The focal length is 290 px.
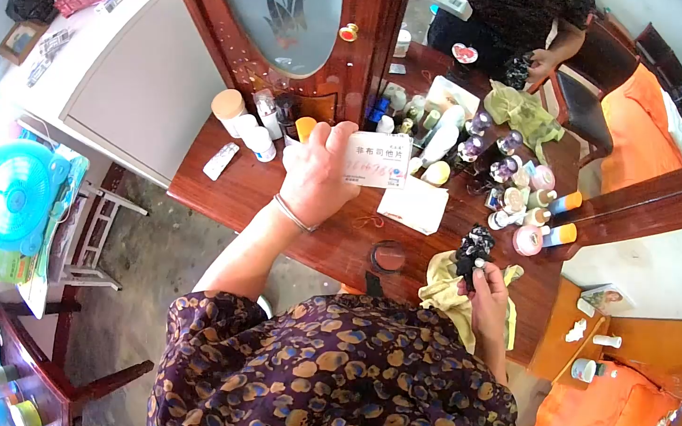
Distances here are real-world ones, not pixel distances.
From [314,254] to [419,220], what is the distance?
0.809 ft

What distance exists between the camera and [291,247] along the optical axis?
2.142ft

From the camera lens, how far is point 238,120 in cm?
60.9

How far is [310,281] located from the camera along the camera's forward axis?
1348mm

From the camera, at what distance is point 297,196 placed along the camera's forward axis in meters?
0.33

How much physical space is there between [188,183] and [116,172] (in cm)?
115.7

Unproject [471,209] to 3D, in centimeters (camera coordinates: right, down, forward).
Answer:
(33.0, -1.6, 68.7)

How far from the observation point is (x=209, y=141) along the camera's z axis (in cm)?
69.8

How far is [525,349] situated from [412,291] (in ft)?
1.77

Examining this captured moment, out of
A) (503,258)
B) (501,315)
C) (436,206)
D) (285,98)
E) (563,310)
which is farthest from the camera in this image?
(563,310)

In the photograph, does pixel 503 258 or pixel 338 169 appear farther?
pixel 503 258

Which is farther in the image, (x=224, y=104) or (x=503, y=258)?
(x=503, y=258)

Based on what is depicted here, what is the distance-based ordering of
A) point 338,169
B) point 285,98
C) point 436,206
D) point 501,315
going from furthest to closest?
1. point 436,206
2. point 285,98
3. point 501,315
4. point 338,169

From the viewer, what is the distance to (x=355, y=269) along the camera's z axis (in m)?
0.64

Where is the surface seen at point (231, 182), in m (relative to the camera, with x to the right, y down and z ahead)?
(-0.267, -0.081, 0.677)

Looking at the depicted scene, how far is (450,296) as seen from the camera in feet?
1.96

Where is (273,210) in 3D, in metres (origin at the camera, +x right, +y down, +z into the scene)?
(-0.080, -0.004, 0.337)

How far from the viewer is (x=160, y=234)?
1391 mm

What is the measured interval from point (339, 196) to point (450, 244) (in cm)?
42.8

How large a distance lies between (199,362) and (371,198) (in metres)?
0.54

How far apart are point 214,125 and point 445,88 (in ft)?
2.00

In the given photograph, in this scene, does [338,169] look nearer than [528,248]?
Yes

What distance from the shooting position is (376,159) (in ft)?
1.18
